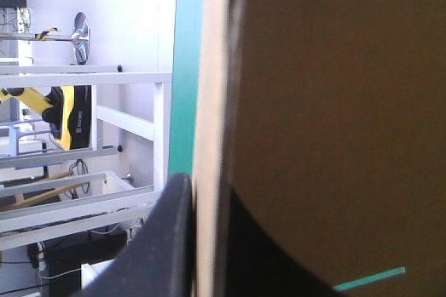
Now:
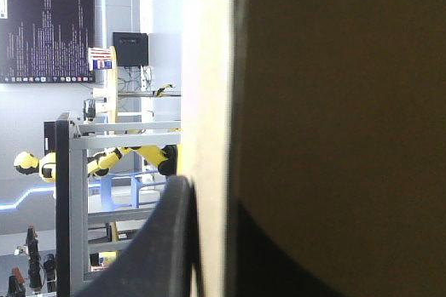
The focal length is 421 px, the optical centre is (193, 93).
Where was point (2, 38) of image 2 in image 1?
out of view
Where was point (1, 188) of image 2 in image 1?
out of view
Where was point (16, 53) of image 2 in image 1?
out of view
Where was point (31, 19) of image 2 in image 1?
out of view
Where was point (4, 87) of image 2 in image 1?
out of view
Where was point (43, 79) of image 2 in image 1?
out of view
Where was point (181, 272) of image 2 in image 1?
on the gripper
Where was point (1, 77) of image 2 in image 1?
out of view
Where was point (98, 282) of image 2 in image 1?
on the gripper
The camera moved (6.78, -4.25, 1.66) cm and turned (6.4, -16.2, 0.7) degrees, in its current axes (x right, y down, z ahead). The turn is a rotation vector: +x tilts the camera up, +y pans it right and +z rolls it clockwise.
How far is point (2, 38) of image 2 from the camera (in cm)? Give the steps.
Same point in image 1: out of view, so can't triangulate
Depth ≈ 400.0 cm
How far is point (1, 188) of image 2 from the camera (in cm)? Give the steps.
Same point in image 1: out of view, so can't triangulate
Depth ≈ 417.4 cm
